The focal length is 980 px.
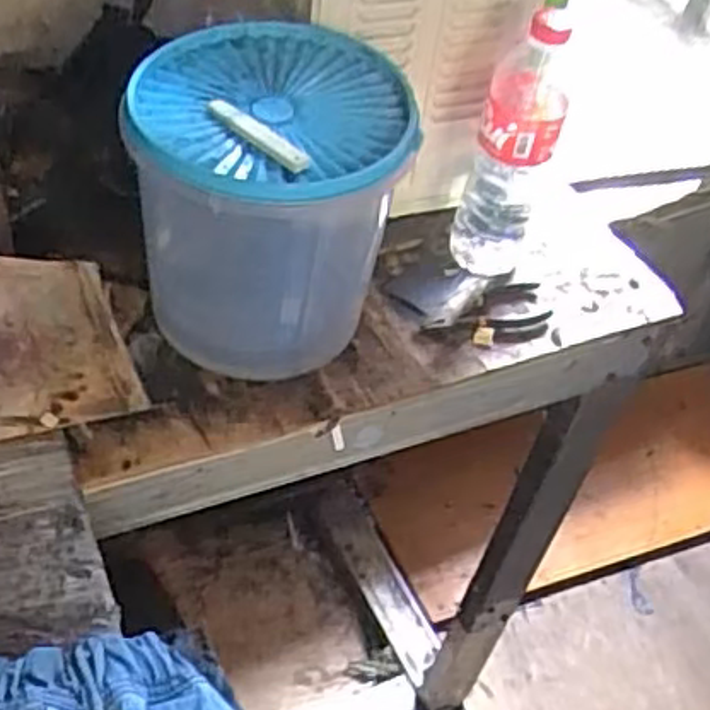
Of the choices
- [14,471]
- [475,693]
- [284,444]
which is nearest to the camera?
[14,471]

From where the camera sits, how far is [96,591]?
1.812 ft

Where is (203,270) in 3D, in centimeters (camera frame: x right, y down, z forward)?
(-11.3, -6.3, 73.4)

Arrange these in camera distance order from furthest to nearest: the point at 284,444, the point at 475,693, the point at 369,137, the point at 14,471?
the point at 475,693
the point at 284,444
the point at 369,137
the point at 14,471

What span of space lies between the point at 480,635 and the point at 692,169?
924 millimetres

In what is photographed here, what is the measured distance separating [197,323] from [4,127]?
12.02 inches

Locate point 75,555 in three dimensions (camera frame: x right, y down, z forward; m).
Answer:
(-0.164, 0.118, 0.566)

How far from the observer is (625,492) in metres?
1.756

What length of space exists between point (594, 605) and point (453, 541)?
25.2 cm

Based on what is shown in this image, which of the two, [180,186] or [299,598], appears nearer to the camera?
[180,186]

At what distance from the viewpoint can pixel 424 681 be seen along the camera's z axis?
1.397 metres

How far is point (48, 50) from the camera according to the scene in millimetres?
997

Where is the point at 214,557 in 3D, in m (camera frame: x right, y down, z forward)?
(-0.219, 0.314, 1.500)

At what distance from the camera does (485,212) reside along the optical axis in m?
0.848

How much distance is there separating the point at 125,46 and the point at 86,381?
35.8 cm

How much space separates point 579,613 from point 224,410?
1.057 meters

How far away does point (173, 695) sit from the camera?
0.515 m

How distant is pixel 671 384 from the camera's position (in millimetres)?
1926

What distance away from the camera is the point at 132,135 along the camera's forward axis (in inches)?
23.86

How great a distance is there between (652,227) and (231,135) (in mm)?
1357

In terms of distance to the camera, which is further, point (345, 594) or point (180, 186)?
point (345, 594)

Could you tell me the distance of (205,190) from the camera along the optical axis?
0.598 meters
